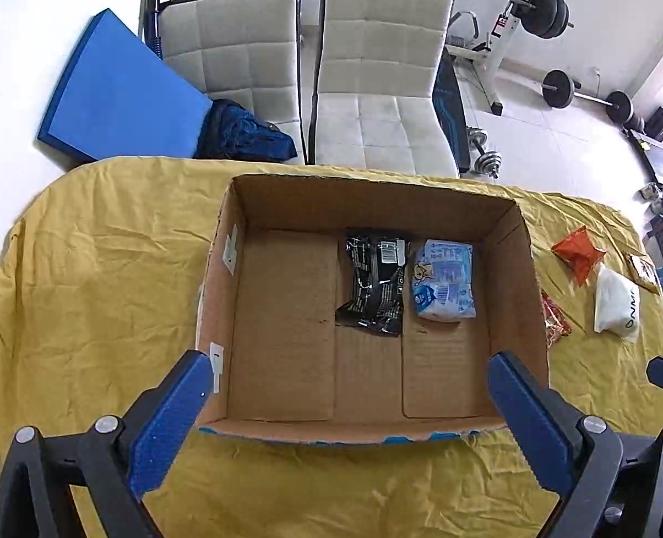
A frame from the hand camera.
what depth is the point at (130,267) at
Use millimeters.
409
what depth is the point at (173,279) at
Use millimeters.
410
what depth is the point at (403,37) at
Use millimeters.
843
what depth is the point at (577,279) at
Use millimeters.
449
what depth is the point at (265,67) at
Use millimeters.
781
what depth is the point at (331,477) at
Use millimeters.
339
